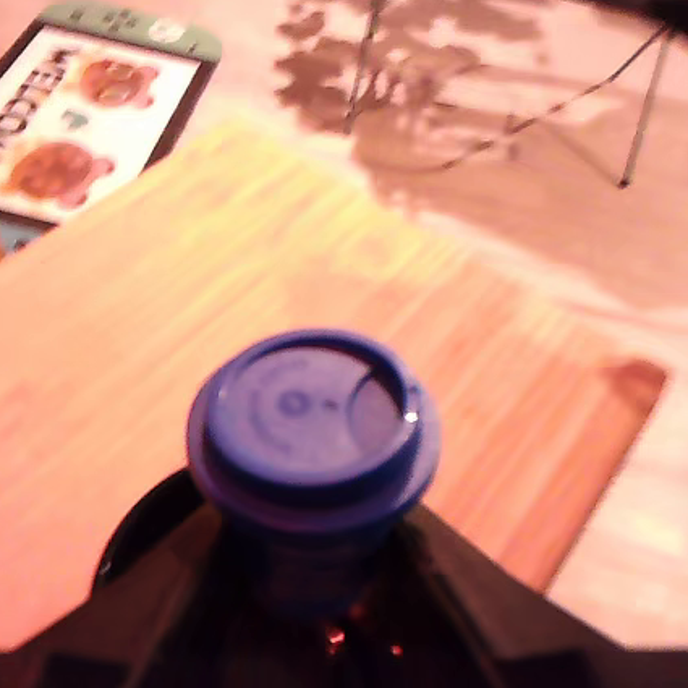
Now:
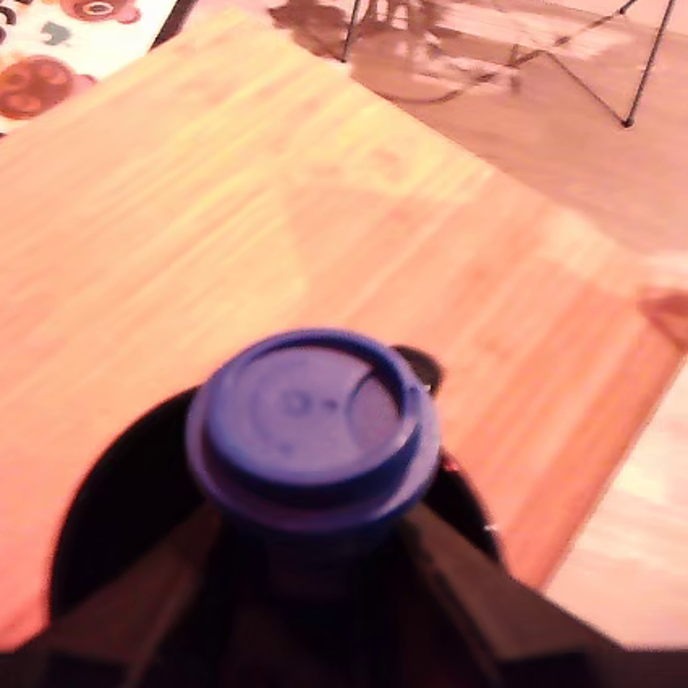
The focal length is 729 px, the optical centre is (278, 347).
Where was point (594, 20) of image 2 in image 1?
[586, 88]
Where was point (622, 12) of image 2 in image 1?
[612, 80]
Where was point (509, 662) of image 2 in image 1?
on the gripper
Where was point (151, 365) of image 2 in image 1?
[168, 435]
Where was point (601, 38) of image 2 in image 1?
[593, 104]
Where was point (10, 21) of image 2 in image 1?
[31, 110]
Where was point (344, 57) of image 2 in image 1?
[347, 131]
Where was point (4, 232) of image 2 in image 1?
[40, 322]
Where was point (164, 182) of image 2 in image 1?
[178, 273]
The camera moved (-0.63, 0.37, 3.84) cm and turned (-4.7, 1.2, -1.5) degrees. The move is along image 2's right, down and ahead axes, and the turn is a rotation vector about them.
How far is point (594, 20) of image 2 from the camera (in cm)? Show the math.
Same point in image 1: (586, 88)
Lens distortion: small
Without the rotation = (586, 88) rotated by (4.7, -1.2, 1.5) degrees = (586, 29)
Parallax in y = 29 − 20 = 9 px, too small to triangulate
Depth by eye ≈ 175.5 cm
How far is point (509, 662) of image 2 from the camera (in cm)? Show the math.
Same point in image 1: it moves with the camera, so can't triangulate
Depth by eye ≈ 7.1 cm
